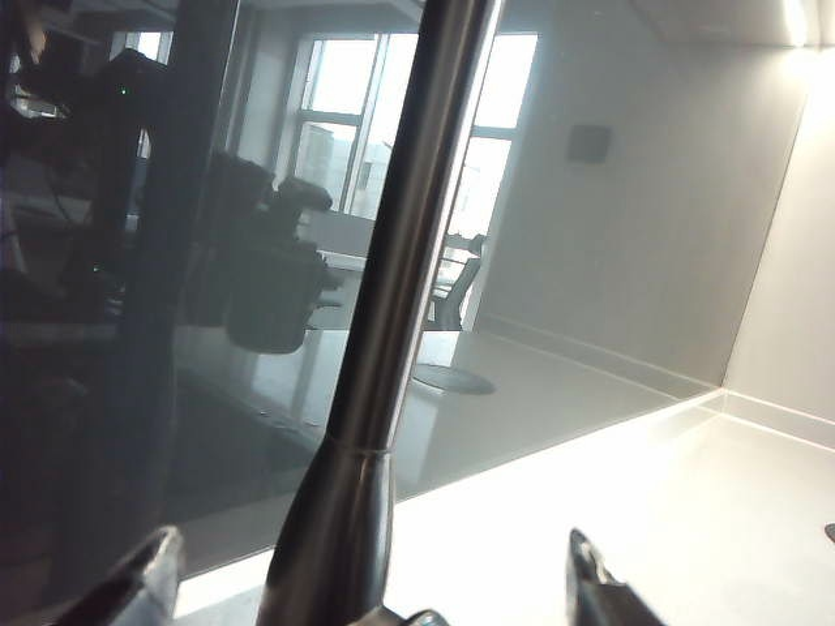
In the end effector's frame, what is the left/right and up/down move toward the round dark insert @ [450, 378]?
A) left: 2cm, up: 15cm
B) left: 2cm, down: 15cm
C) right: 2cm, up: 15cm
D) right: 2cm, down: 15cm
D)
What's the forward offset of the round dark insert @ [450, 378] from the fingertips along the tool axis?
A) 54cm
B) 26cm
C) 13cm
B)
